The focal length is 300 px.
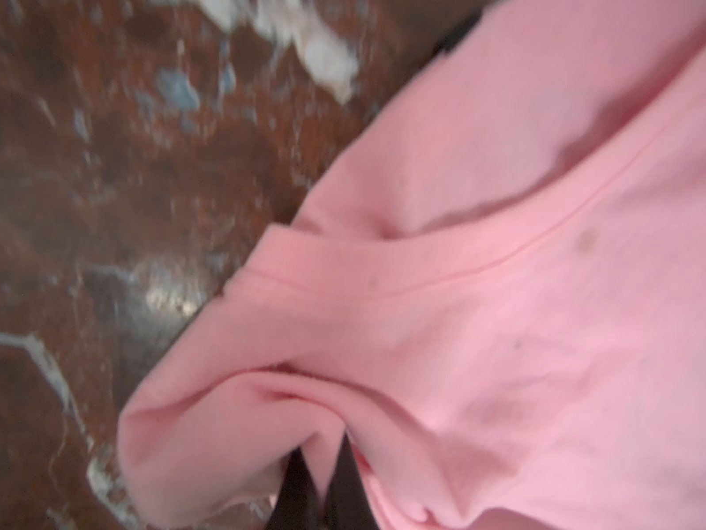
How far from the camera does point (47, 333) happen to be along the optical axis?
3.06 inches

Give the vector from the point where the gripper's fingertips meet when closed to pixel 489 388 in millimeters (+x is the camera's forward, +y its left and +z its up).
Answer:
(13, -56, 11)

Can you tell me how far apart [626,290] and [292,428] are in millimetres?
115

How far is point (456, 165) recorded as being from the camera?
0.092m

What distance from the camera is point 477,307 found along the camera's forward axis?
99 mm

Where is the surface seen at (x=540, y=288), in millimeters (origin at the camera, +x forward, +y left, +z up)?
(101, -59, -7)

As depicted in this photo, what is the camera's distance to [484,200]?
9.4 centimetres

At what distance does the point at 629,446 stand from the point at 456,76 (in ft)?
0.457

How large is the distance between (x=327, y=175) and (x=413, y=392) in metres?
0.073

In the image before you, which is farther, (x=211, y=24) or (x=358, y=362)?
(x=358, y=362)

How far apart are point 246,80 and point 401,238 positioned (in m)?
0.060

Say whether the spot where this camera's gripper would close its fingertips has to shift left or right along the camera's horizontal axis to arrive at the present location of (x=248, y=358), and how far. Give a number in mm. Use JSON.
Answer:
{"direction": "left", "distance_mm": 22}

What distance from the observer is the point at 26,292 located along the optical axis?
0.074 metres

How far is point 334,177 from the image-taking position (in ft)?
0.288

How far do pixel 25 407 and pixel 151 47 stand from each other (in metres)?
0.105

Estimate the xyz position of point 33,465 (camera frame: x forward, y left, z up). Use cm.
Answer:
(8.5, 10.2, -6.0)

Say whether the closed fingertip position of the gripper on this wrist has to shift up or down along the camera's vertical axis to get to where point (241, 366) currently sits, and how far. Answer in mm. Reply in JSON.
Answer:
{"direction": "up", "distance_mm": 21}

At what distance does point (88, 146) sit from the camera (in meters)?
0.071

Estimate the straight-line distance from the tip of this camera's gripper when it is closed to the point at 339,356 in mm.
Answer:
24

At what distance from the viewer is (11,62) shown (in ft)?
0.208

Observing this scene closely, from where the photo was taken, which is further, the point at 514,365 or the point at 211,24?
the point at 514,365

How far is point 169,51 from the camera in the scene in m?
0.071

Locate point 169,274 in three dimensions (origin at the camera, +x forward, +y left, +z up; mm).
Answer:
(83, 55, -3)

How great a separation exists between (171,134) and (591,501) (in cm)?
19.0

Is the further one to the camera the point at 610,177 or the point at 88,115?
the point at 610,177
